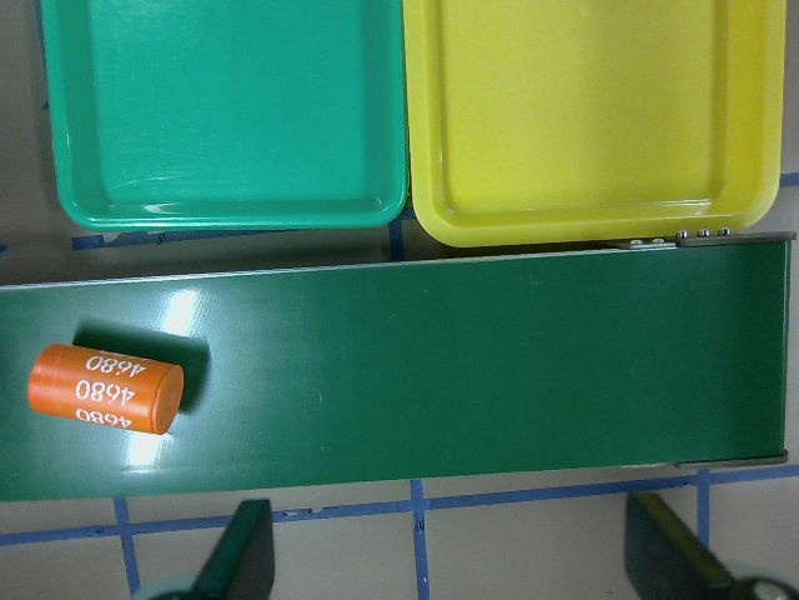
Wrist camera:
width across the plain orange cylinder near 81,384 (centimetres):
5
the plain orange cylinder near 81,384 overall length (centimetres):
9
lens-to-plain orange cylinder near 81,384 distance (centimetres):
37
